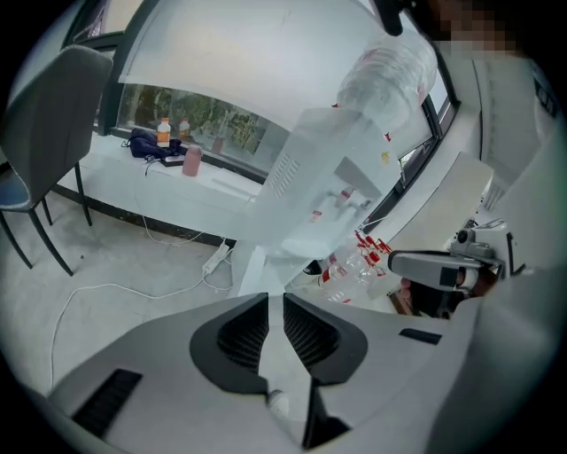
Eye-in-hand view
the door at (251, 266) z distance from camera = 35.5 centimeters.
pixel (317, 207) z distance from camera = 37.1 centimeters.
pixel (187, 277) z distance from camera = 56.1 centimeters.
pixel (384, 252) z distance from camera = 90.5 centimeters.
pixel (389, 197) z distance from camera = 129.8 centimeters.
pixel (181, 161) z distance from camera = 53.7 centimeters.
